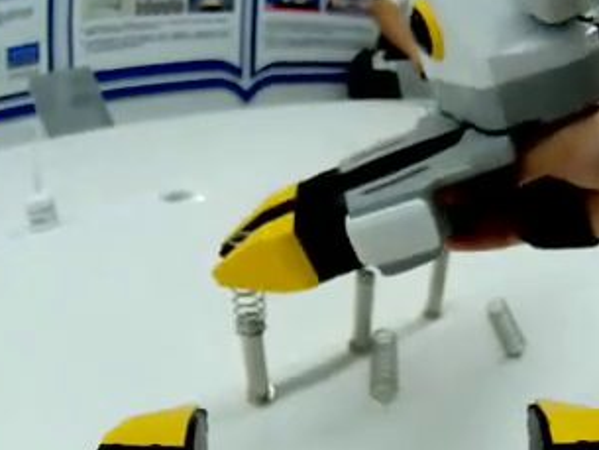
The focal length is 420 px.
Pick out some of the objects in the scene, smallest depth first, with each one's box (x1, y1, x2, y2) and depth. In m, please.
1. metal cylinder: [232, 291, 275, 405]; 0.192 m
2. metal cylinder: [369, 330, 399, 405]; 0.233 m
3. metal cylinder: [350, 269, 375, 354]; 0.254 m
4. metal cylinder: [487, 299, 526, 358]; 0.269 m
5. metal cylinder: [424, 250, 450, 320]; 0.285 m
6. gray mesh chair: [29, 67, 114, 138]; 1.151 m

